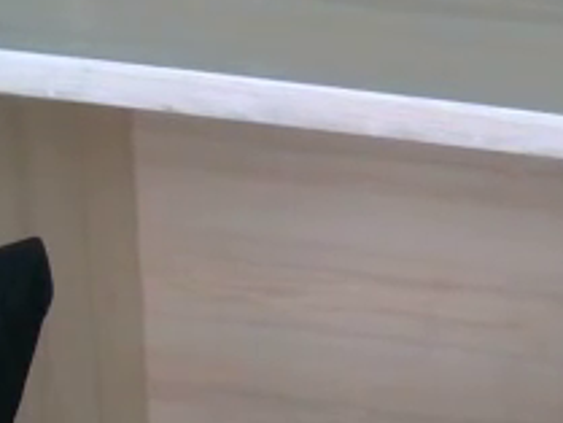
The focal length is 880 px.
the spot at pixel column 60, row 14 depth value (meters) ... 0.382
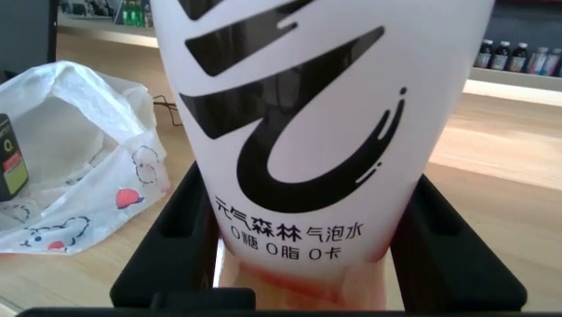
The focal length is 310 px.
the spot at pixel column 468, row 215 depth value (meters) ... 0.465
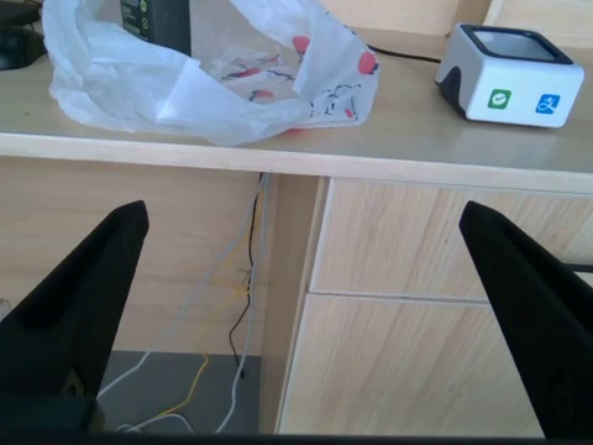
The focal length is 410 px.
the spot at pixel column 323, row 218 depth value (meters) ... 0.341
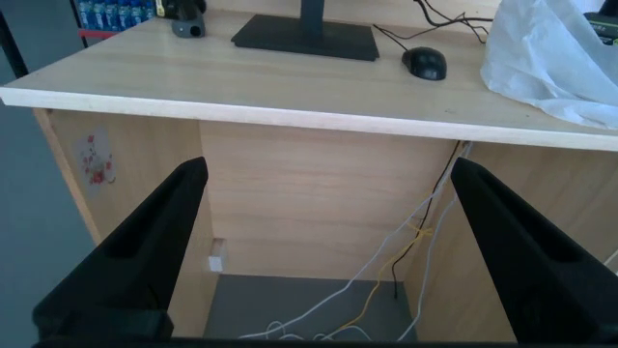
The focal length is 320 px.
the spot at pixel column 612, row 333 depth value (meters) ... 0.063
